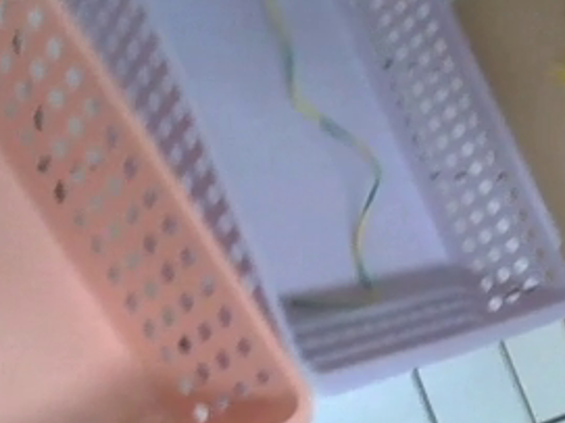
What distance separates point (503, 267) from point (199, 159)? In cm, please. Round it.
26
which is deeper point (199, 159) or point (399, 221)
point (399, 221)
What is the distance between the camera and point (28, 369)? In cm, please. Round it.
36
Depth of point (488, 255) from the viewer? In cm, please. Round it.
55
